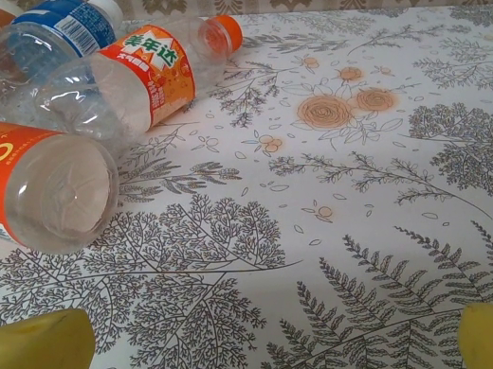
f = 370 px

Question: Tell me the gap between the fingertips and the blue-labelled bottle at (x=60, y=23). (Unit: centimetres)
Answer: about 26.3 centimeters

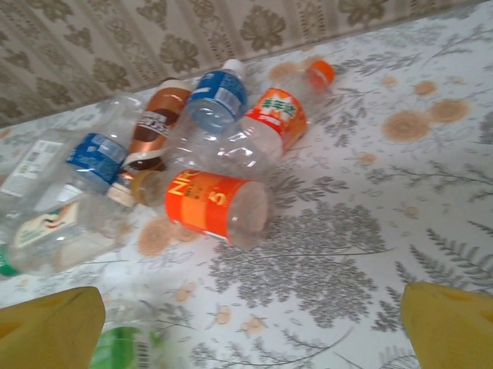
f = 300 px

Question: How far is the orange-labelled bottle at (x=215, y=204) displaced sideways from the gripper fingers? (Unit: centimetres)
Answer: left 2.7 centimeters

